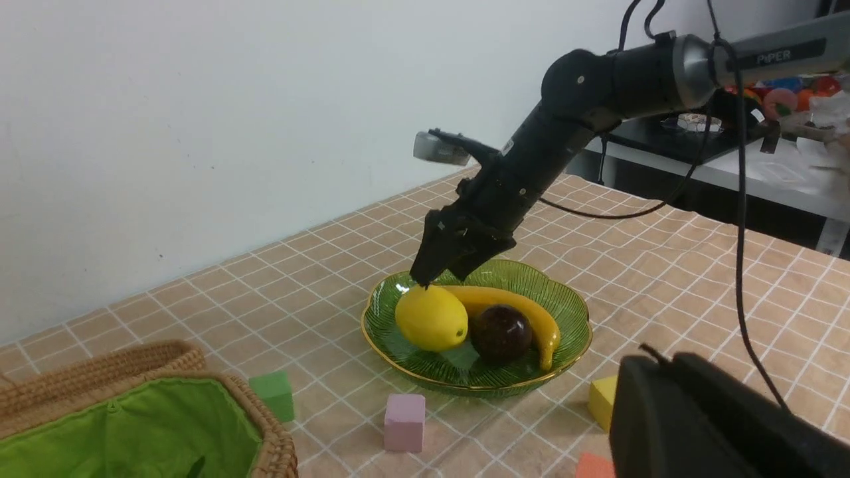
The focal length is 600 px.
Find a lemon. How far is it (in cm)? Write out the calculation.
Location: (432, 319)
Endpoints: (396, 318), (467, 318)
Size in the image = 467 − 396 = 71 px
Real size ≈ 7.5 cm
Distance from the camera = focal length × real size ÷ size in the image = 600 × 7.5 ÷ 71 = 63.4 cm
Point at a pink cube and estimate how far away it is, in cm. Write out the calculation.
Location: (406, 403)
Endpoints: (402, 451), (406, 394)
Size in the image = √((406 − 402)² + (451 − 394)²) = 57 px
Real size ≈ 4.7 cm
Distance from the camera = focal length × real size ÷ size in the image = 600 × 4.7 ÷ 57 = 49.5 cm
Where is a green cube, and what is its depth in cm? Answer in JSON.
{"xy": [269, 386], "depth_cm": 53.3}
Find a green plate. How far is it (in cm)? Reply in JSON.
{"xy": [449, 372], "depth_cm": 59.5}
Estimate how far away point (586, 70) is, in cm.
46.9
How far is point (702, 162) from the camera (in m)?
1.22
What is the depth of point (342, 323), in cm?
68.5
